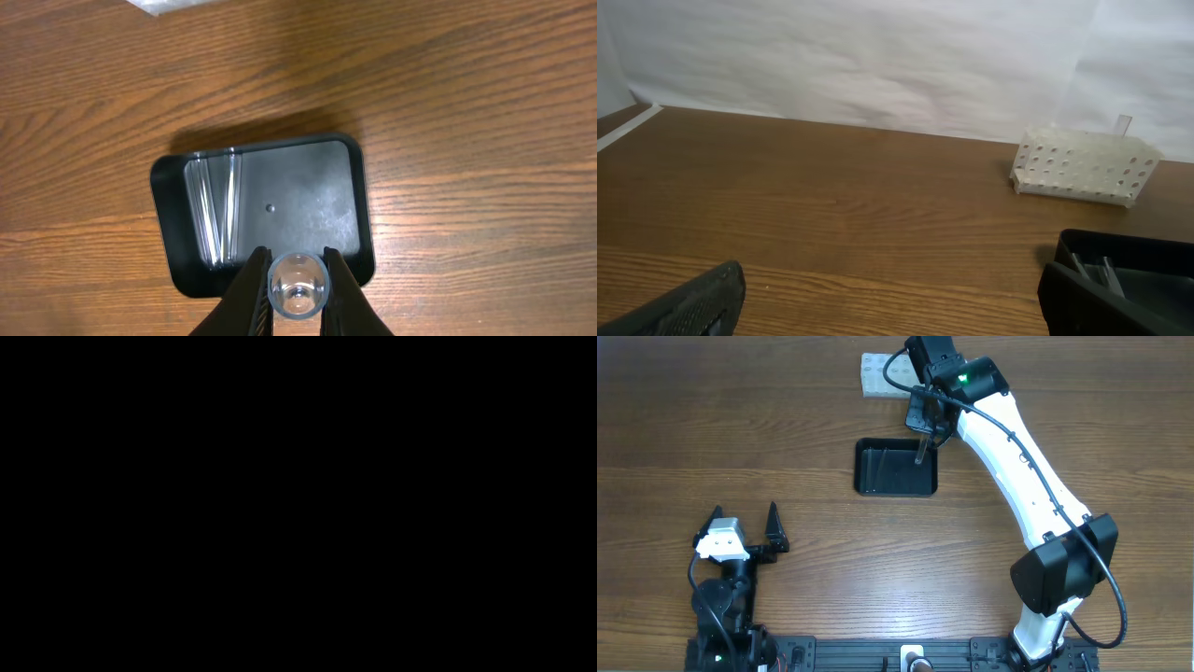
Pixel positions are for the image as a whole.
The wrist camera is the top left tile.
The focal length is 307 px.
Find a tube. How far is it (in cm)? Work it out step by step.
Location: (299, 289)
Opposite edges: (299, 253), (299, 319)
Span in pixels = 319 - 253 = 66 px
Physical span ≈ 1.7 cm
Depth = focal length * physical span / span in pixels = 307 * 1.7 / 66 = 7.9 cm
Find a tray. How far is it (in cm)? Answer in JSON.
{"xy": [308, 187], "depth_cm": 28.7}
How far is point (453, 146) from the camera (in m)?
0.265
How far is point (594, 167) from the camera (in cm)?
25.1
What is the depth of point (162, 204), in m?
0.271
